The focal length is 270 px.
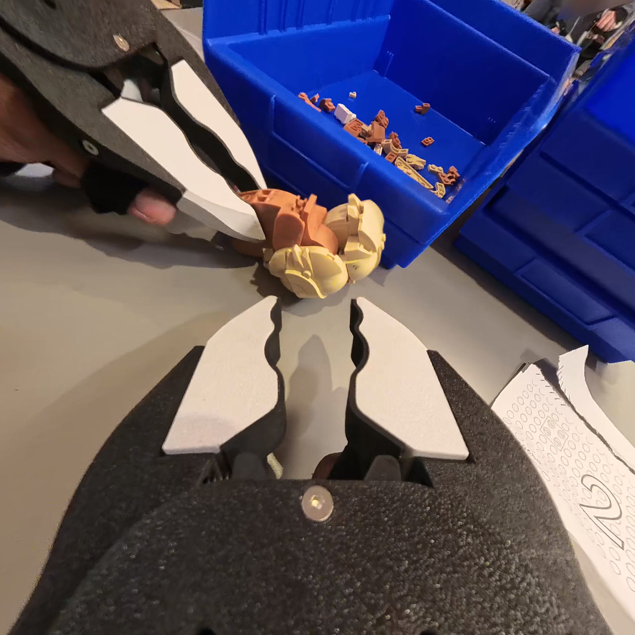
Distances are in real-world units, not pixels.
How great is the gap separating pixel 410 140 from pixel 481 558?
1.171 feet

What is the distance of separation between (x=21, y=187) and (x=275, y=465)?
246mm

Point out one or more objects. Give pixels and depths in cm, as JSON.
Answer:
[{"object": "blue bin", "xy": [361, 164], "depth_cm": 17.0}, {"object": "grey table", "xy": [103, 336], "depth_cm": 15.1}, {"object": "tan-and-brown brick model", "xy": [319, 247], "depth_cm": 14.8}]

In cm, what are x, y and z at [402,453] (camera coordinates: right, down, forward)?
(2.0, 3.2, 6.4)

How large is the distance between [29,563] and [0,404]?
0.07 m

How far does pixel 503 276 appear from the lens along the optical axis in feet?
0.84

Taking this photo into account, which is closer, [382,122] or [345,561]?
[345,561]

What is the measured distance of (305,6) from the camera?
0.727ft

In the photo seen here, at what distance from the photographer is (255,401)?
74 millimetres

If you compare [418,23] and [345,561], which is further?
[418,23]

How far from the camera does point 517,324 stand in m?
0.25

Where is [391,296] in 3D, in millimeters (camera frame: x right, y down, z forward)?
(62, -18, 223)

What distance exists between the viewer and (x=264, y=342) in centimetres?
9.5

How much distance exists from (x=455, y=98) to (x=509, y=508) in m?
0.44

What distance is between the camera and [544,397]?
21.6 cm

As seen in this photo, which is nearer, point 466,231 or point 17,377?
point 17,377

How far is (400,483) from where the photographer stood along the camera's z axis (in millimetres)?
54

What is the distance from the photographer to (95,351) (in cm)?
14.7
